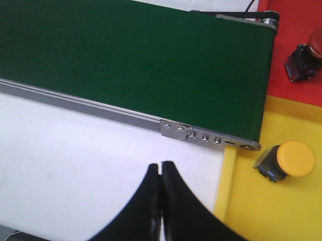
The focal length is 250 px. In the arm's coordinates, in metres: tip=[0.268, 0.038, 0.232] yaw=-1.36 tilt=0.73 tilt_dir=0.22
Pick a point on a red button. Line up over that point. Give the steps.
Red button: pixel (309, 52)
Spot straight below the gripper: (167, 201)
Error right in the image ≈ 0.183 m
Error up in the image ≈ 0.171 m
Image right, in the arm's axes = (cos(yaw), sin(yaw)) = (cos(-1.36), sin(-1.36)) = (0.209, -0.978)
Image up, in the arm's axes = (-sin(yaw), cos(yaw)) = (0.978, 0.209)
Move = error right * image right + error up * image up = 0.183 * (0.209, -0.978) + 0.171 * (0.978, 0.209) = (0.205, -0.143) m
Goal = tip + move = (0.268, 0.038) + (0.205, -0.143) = (0.473, -0.105) m
Distance to move = sqrt(0.205^2 + (-0.143)^2) = 0.250 m
Lined up before the move (within 0.02 m)? 0.250 >= 0.02, so no
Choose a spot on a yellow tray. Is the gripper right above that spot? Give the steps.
Yellow tray: pixel (251, 201)
Spot straight below the gripper: (167, 201)
Error right in the image ≈ 0.105 m
Error up in the image ≈ -0.001 m
Image right, in the arm's axes = (cos(yaw), sin(yaw)) = (cos(-1.36), sin(-1.36)) = (0.209, -0.978)
Image up, in the arm's axes = (-sin(yaw), cos(yaw)) = (0.978, 0.209)
Move = error right * image right + error up * image up = 0.105 * (0.209, -0.978) + (-0.001) * (0.978, 0.209) = (0.021, -0.103) m
Goal = tip + move = (0.268, 0.038) + (0.021, -0.103) = (0.289, -0.065) m
Distance to move = sqrt(0.021^2 + (-0.103)^2) = 0.105 m
Lined up (within 0.02 m)? 0.105 >= 0.02, so no
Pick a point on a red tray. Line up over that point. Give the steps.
Red tray: pixel (297, 25)
Spot straight below the gripper: (167, 201)
Error right in the image ≈ 0.213 m
Error up in the image ≈ 0.260 m
Image right, in the arm's axes = (cos(yaw), sin(yaw)) = (cos(-1.36), sin(-1.36)) = (0.209, -0.978)
Image up, in the arm's axes = (-sin(yaw), cos(yaw)) = (0.978, 0.209)
Move = error right * image right + error up * image up = 0.213 * (0.209, -0.978) + 0.260 * (0.978, 0.209) = (0.299, -0.154) m
Goal = tip + move = (0.268, 0.038) + (0.299, -0.154) = (0.567, -0.116) m
Distance to move = sqrt(0.299^2 + (-0.154)^2) = 0.336 m
Lined up before the move (within 0.02 m)? 0.336 >= 0.02, so no
